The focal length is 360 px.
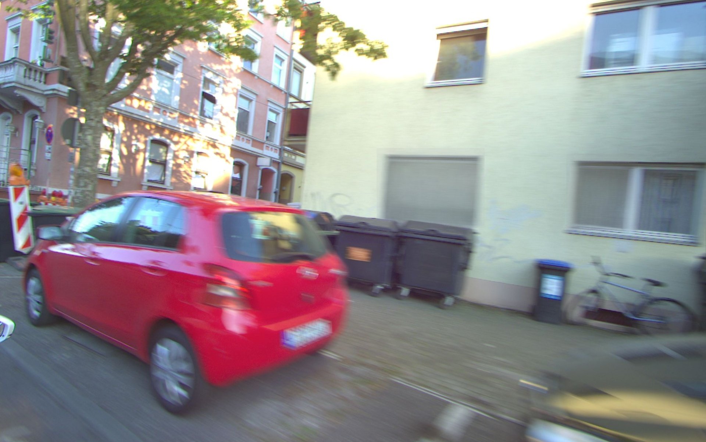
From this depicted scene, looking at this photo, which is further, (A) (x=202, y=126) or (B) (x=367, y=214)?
(A) (x=202, y=126)

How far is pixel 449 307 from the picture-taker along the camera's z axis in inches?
253

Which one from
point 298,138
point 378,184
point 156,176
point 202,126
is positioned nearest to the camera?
point 378,184

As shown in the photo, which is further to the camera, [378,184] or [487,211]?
[378,184]

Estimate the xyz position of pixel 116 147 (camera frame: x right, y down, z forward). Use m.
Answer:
(-10.60, -3.57, 16.16)

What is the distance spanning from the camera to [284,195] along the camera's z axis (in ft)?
89.1

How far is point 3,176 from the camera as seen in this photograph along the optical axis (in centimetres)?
1372

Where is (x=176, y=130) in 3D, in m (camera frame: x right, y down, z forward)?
(-8.99, -4.89, 18.32)

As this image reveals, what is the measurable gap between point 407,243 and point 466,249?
105 cm

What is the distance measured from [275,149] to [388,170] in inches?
707

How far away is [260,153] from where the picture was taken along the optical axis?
23610 mm

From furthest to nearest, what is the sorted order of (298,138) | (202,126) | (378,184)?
(202,126)
(298,138)
(378,184)

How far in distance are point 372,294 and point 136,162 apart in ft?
49.5

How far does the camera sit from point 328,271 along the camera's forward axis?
3.17 metres

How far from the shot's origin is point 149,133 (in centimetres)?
1732

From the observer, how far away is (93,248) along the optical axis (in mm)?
3146

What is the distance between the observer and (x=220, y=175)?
69.0 feet

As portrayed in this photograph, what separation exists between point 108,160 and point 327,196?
42.0ft

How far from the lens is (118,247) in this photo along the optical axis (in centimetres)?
298

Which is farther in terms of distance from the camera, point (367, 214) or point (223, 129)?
point (223, 129)

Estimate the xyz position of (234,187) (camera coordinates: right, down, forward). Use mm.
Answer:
(-7424, -2567, 22347)

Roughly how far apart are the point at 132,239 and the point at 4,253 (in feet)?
17.1

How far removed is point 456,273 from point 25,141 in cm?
1864
